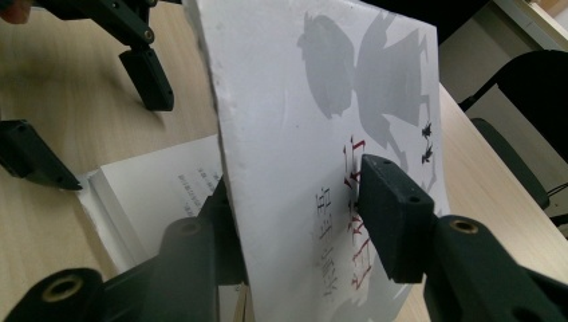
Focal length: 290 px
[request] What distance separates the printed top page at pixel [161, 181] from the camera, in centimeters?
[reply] 16.8cm
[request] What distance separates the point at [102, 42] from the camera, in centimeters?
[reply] 21.2cm
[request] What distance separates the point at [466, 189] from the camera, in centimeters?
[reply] 33.5cm
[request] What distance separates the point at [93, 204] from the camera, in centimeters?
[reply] 15.2cm
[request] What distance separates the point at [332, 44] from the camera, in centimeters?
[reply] 9.1cm
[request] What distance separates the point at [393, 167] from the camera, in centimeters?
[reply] 9.1cm
